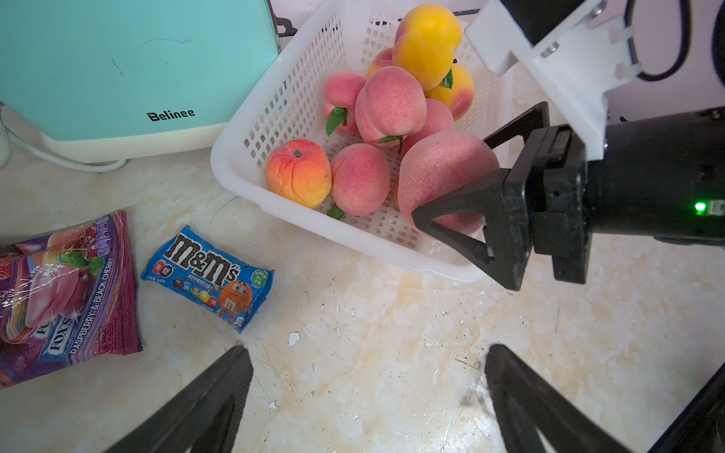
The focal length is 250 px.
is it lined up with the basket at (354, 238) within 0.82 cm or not no
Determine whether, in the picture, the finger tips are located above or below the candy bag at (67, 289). below
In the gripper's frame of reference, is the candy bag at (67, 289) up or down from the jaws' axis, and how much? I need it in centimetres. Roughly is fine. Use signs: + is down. 7
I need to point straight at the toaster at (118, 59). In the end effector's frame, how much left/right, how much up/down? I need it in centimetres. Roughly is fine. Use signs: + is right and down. -21, -10
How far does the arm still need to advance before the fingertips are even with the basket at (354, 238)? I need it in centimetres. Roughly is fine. 11
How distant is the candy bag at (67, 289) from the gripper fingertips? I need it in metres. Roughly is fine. 0.30
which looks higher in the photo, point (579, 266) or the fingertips point (579, 266)
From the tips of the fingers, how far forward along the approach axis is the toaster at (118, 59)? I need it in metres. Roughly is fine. 0.19
